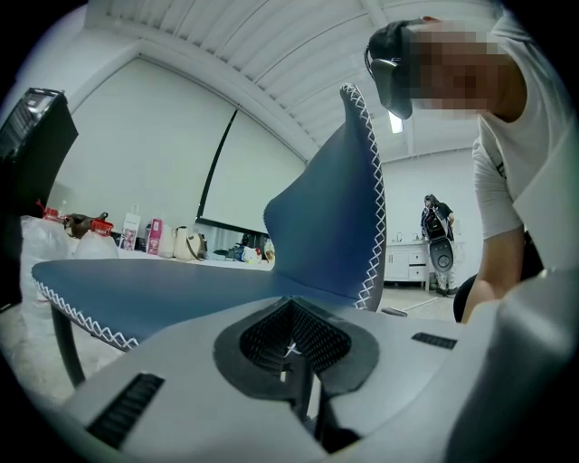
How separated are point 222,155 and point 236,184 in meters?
0.415

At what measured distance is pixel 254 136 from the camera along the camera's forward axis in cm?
185.0

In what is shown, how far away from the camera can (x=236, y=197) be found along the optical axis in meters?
1.590

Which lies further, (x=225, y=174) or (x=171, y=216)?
(x=225, y=174)

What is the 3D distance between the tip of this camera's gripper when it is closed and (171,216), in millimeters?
1515

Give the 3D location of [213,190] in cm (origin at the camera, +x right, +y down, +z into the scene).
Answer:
(-87.1, -46.3, 137.0)

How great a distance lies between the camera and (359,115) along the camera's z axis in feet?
0.317

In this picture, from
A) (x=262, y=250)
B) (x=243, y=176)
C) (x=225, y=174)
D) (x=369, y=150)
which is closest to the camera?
(x=369, y=150)

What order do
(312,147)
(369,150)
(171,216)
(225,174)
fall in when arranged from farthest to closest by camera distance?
(312,147) > (225,174) > (171,216) > (369,150)

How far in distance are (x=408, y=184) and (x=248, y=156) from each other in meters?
3.249

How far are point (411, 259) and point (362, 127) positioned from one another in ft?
8.827

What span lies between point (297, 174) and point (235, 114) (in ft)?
5.048

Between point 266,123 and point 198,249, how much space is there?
2.270 meters

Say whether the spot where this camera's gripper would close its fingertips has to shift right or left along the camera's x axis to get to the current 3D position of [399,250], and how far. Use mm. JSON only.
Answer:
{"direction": "right", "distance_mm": 1877}

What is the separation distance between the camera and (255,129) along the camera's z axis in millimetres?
1869

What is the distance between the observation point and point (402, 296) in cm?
152.2

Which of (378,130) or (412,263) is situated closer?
(412,263)

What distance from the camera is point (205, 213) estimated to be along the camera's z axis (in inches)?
51.10

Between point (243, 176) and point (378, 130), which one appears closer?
point (243, 176)

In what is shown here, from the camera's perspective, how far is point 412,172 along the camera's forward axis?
7.609 ft

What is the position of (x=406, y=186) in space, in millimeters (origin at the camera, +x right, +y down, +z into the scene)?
(2534, -988, 2381)

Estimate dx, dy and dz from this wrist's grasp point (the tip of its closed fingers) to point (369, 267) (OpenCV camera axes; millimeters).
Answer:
(71, -17, 14)

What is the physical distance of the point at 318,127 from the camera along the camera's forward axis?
7.574ft

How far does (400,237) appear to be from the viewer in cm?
233.3

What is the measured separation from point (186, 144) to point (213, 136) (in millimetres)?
385

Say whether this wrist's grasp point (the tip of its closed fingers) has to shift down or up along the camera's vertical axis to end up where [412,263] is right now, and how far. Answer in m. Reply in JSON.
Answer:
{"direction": "down", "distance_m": 0.486}

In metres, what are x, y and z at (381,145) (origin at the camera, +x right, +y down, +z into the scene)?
(2.019, -1.941, 2.417)
